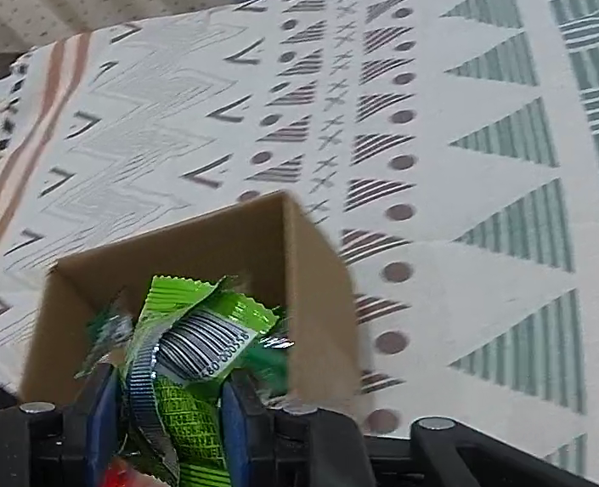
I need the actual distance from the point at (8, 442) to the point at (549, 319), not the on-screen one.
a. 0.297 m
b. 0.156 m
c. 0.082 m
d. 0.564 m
a
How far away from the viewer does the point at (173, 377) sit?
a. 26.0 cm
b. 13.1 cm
b
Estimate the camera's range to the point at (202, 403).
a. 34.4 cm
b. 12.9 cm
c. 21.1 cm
b
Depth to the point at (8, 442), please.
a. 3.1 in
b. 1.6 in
a
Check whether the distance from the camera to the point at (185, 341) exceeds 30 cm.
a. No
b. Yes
a
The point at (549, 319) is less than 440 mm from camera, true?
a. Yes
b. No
a
